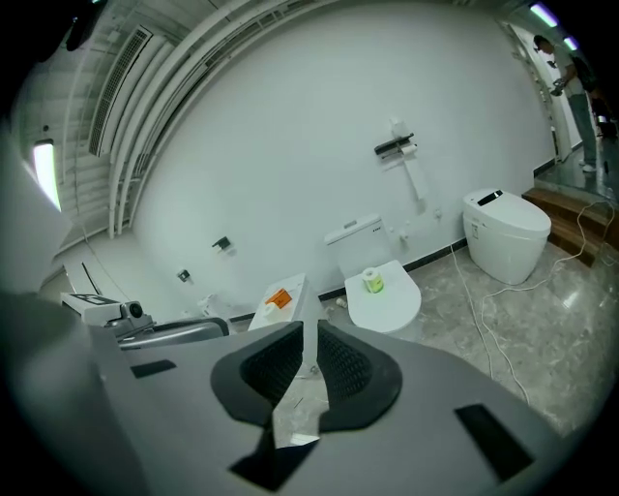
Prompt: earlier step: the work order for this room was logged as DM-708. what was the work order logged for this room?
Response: DM-708

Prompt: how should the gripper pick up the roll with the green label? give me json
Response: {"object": "roll with green label", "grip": "close gently around its sides", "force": "light", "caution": "lift straight up and don't squash it"}

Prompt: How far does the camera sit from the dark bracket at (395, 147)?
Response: approximately 87.5 cm

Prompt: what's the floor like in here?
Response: it's a shiny grey floor with a marbled look.

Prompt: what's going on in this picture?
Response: it's a fisheye view past a grey gripper into a white-walled room with toilets, a few things resting on the fixtures, and a person standing off to the right.

